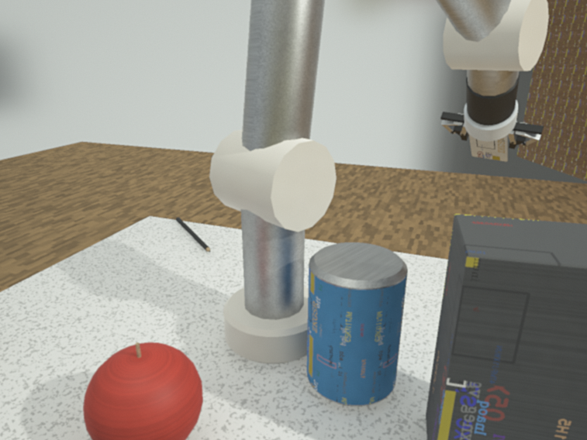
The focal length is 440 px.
**What distance separates the card near (490, 149) from the camera?**
about 684 mm

**Which is closer to where the photo was taken from, the can near (354, 321) or point (135, 418)?**
point (135, 418)

**Would the pencil near (193, 235) be more than 1000 mm from the camera in this shot?**
no

**Point (253, 383) or point (378, 283), which one's closer?**
point (378, 283)

**Does the camera see point (554, 397) from a shorter distance than point (261, 345)?**
yes

**Guess how far point (297, 300) is from the lens.**
about 396 mm

**For this image, determine the depth of point (182, 366).**
about 291 mm

**How far is the card near (490, 149) to the pencil near (193, 235)?**
about 471 mm

